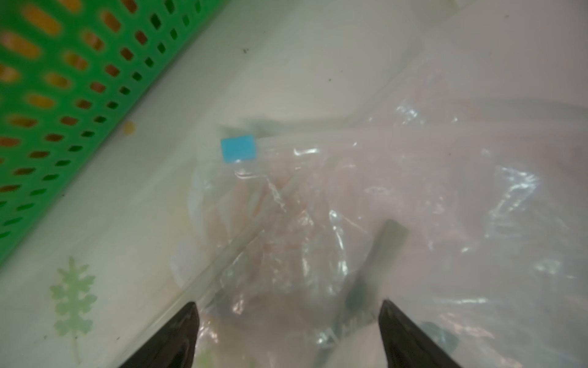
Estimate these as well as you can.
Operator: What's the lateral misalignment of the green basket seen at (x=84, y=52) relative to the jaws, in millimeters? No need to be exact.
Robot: Estimate: 68 millimetres to the left.
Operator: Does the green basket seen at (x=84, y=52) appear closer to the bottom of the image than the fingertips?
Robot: No.
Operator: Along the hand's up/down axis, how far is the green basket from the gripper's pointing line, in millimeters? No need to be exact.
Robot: Shift 96 millimetres up to line up.
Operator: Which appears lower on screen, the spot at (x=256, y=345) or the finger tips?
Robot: The spot at (x=256, y=345) is lower in the photo.
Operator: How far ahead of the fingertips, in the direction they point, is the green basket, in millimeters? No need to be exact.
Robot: 17 millimetres ahead.
